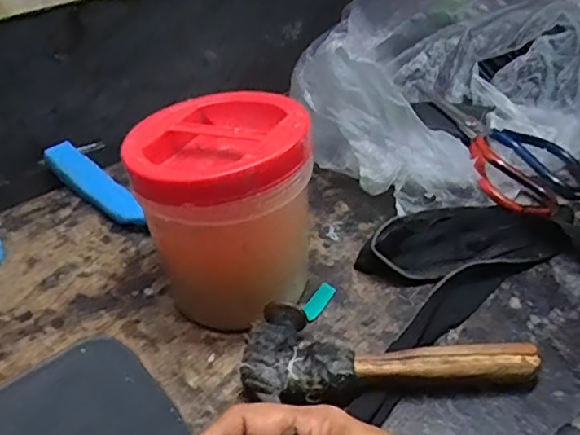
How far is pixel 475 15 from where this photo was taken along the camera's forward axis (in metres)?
0.666

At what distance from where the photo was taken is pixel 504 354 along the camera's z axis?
0.378 m

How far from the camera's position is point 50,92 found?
1.930 feet

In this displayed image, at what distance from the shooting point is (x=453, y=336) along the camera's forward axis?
424 mm

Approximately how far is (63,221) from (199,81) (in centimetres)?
22.7

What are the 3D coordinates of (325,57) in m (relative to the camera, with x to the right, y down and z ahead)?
(0.028, -0.126, 0.464)

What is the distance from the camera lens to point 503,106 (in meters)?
0.588

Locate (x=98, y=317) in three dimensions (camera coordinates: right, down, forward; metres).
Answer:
(-0.145, 0.076, 0.461)

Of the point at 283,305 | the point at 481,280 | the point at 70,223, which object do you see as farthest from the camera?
the point at 70,223

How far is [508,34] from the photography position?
62.1cm

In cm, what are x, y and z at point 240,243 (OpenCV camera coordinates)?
(-3.1, 1.7, 38.1)

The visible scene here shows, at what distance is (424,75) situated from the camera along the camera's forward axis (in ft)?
2.122

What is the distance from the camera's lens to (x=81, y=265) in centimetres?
50.6

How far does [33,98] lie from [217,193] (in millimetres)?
325

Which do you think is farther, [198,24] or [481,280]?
[198,24]

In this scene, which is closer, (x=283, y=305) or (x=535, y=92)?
(x=283, y=305)

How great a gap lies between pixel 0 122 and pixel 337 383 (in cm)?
41.4

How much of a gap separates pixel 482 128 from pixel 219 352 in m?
0.332

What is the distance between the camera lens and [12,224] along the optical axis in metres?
0.555

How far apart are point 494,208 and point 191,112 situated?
27.1 cm

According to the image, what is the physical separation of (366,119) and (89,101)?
29.6 cm

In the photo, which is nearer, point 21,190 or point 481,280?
point 481,280

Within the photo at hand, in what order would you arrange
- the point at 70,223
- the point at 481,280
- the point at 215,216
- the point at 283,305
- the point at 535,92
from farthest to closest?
the point at 535,92
the point at 70,223
the point at 481,280
the point at 283,305
the point at 215,216
